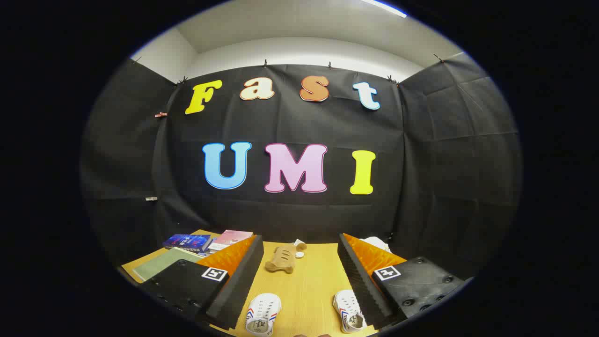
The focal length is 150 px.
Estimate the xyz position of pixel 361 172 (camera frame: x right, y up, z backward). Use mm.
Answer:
(359, 14, -909)

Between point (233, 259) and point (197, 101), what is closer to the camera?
point (233, 259)

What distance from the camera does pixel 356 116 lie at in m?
0.899

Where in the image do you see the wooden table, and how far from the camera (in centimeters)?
(304, 286), 41.4 centimeters

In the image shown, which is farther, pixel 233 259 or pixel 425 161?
pixel 425 161

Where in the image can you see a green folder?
[161, 263]

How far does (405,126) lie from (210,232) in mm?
1629

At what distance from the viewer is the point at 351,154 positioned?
2.954ft

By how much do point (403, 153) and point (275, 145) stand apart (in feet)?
2.880

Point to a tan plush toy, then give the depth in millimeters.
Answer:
(282, 258), 541 millimeters

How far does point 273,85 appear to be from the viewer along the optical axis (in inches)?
33.88

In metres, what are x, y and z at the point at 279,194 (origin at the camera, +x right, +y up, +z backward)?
(-0.146, -0.134, -0.884)

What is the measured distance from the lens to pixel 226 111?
0.845 meters

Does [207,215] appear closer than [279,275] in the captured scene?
No

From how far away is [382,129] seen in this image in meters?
0.912

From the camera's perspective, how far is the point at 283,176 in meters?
0.884

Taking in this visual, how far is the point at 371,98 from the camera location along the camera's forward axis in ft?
2.938

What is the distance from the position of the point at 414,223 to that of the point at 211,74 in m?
2.012

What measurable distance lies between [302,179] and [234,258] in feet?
2.638

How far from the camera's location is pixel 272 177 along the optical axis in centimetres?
87.8
